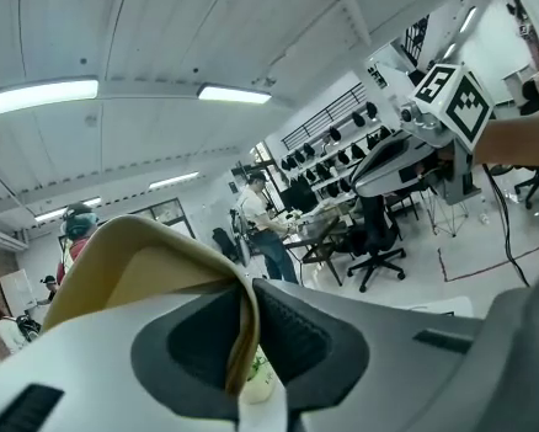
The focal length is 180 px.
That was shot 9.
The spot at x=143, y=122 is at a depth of 1.92 meters.
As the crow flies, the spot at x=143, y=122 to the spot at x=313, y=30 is 2.60 meters.
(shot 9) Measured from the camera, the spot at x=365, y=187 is 0.24 meters away.
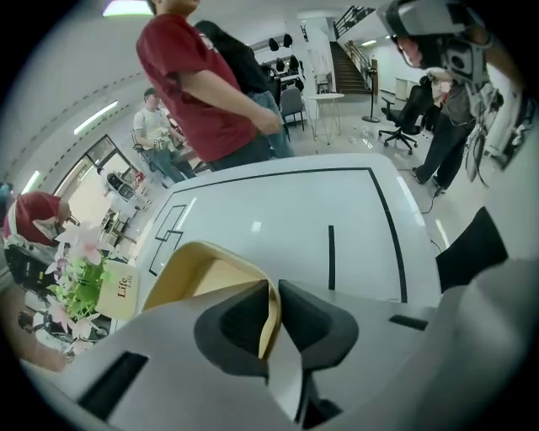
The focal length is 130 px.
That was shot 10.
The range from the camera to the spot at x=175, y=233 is 0.24 meters.
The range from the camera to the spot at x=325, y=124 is 2.13 meters.
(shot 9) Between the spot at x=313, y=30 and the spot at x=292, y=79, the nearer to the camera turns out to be the spot at x=313, y=30.
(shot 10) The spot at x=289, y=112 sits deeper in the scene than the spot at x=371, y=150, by 0.37 meters.
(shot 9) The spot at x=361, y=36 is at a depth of 2.06 meters.
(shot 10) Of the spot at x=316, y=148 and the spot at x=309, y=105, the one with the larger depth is the spot at x=309, y=105.
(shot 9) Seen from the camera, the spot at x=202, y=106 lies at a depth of 2.28 meters.
